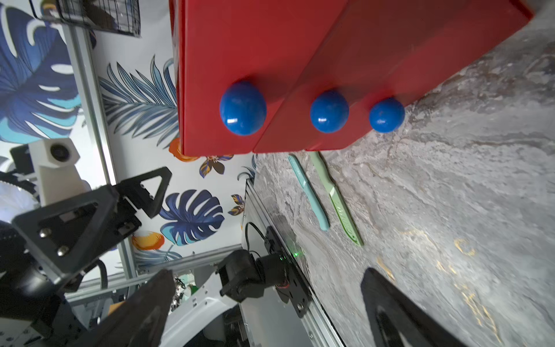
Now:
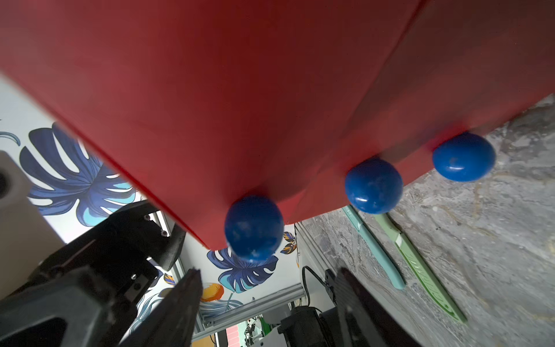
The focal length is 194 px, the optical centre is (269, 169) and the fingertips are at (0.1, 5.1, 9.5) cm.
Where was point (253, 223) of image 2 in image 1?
[246, 102]
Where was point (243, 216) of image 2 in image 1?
[238, 95]
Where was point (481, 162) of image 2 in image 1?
[395, 117]
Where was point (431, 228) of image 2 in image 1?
[356, 180]
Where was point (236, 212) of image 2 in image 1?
[233, 90]
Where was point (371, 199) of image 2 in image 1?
[328, 119]
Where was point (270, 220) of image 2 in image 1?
[259, 104]
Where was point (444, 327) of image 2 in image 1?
[348, 254]
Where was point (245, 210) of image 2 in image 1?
[239, 91]
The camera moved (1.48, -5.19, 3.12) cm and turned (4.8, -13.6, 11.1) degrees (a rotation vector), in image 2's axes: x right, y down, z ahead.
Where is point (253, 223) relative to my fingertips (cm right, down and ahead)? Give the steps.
In image 1: (246, 102)
Lens distortion: small, but non-square pixels can throw off triangulation
Depth ≈ 8.7 cm
Right of the camera = (x - centre x) * depth / focal length = (253 - 269) * 8.7 / 194 = -0.7 cm
Down from the camera = (y - centre y) * depth / focal length = (223 - 169) * 8.7 / 194 = 2.4 cm
Offset = (right, down, depth) - fingertips = (-0.7, 2.4, 8.7) - (0.1, 5.1, 9.5) = (-0.8, -2.7, -0.8) cm
Would closing now pinch that exact spot? no
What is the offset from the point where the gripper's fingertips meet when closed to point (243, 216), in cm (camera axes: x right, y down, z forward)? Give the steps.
In image 1: (238, 95)
Lens distortion: small, but non-square pixels can throw off triangulation
Depth ≈ 8.9 cm
Right of the camera = (x - centre x) * depth / focal length = (243 - 269) * 8.9 / 194 = -1.2 cm
Down from the camera = (y - centre y) * depth / focal length = (216 - 169) * 8.9 / 194 = 2.2 cm
Offset = (right, down, depth) - fingertips = (-1.2, 2.2, 8.9) - (0.1, 5.1, 9.5) = (-1.3, -2.9, -0.6) cm
Would closing now pinch that exact spot? no
